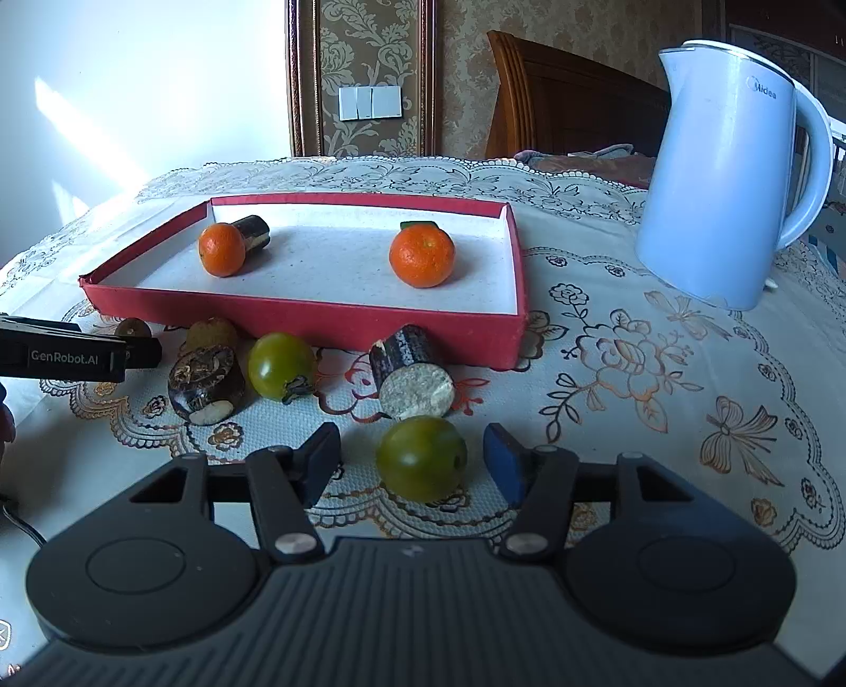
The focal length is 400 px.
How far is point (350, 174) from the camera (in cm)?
55.8
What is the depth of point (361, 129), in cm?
92.3
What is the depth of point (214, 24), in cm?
63.1
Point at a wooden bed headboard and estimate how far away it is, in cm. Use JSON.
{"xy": [559, 101], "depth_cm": 110.3}
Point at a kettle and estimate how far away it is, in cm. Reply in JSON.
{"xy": [715, 223], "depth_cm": 24.8}
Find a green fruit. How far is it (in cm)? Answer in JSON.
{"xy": [421, 456], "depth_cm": 13.3}
